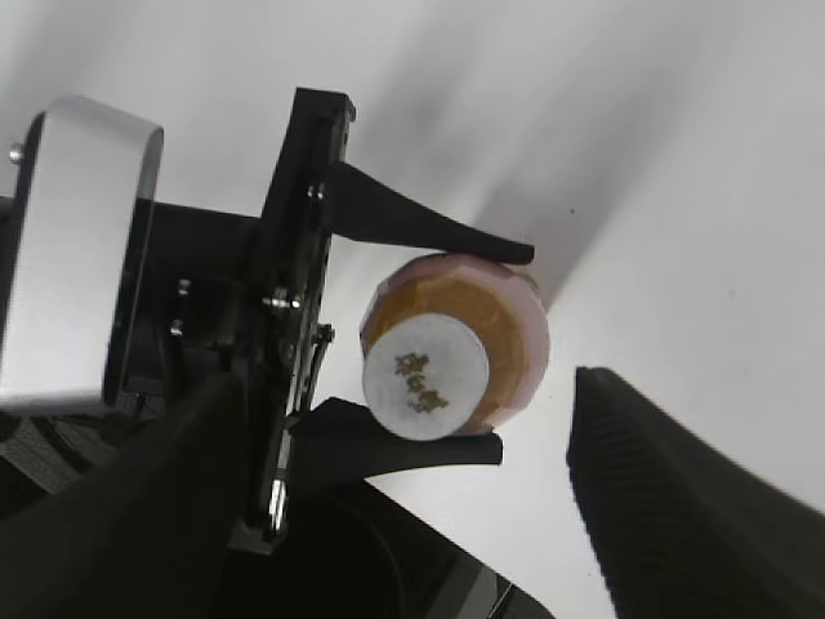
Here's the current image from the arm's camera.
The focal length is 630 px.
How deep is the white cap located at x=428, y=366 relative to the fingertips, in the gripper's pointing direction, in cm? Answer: 3.0 cm
